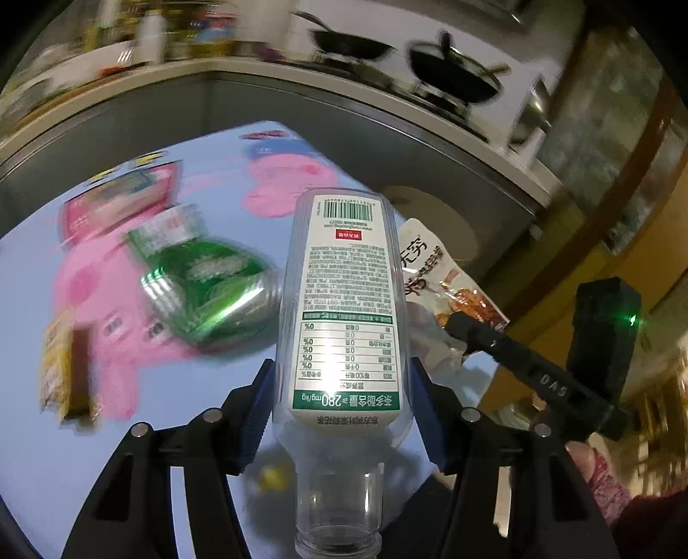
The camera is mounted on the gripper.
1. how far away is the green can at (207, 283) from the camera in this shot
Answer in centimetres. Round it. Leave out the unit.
17
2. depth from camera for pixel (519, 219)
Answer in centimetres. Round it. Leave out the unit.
58
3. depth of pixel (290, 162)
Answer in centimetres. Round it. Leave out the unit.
38
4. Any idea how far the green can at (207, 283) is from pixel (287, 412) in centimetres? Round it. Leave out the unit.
13
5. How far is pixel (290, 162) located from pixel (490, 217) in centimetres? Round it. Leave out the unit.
54
